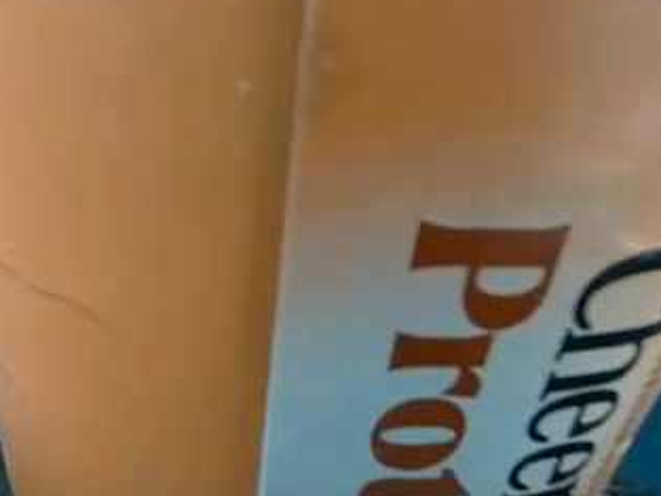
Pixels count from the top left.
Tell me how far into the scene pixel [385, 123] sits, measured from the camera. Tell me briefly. Estimated at 43 mm.
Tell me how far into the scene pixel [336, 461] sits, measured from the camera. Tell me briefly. Estimated at 54 mm.
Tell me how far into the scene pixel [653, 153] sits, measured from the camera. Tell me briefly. Estimated at 48 mm.
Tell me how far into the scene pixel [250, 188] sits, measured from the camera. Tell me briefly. Estimated at 44 mm.
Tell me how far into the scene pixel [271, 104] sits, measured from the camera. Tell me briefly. Estimated at 42 mm.
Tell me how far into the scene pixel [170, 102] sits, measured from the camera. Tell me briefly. Estimated at 42 mm.
